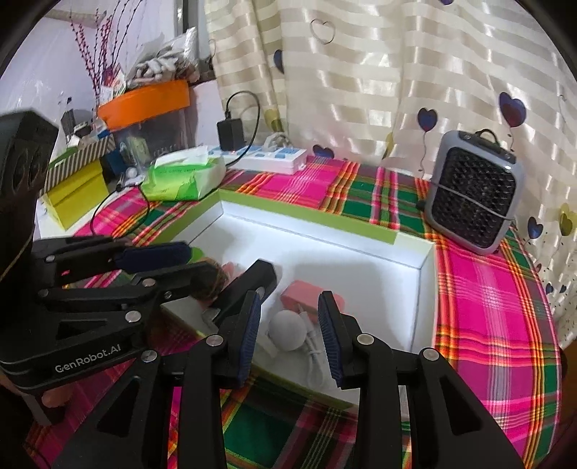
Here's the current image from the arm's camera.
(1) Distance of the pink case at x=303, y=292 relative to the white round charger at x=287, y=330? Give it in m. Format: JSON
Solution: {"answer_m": 0.035}
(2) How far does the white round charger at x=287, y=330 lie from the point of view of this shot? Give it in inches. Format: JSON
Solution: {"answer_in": 5.0}
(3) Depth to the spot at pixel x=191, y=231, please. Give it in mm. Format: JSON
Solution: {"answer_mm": 231}
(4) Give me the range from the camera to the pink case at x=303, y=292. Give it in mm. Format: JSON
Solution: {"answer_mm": 156}
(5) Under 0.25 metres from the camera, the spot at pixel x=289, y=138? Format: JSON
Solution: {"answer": false}
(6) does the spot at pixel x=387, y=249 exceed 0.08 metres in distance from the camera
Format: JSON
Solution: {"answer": true}
